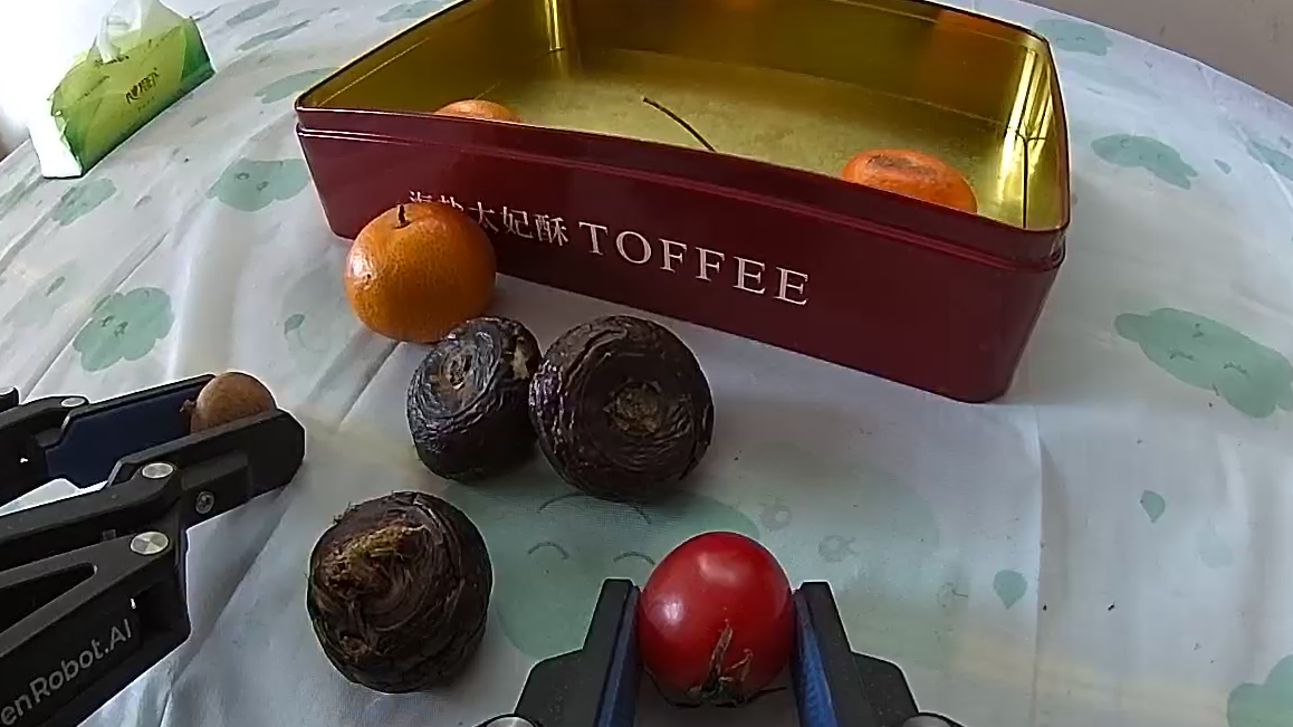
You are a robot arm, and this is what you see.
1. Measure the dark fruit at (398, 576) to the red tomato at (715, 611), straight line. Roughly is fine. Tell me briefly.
The distance is about 5 cm.
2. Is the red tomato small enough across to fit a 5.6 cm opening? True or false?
True.
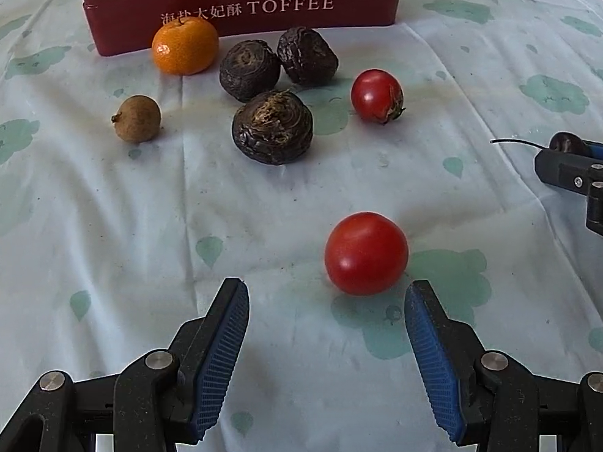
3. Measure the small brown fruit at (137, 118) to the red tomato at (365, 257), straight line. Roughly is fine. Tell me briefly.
The distance is about 13 cm.
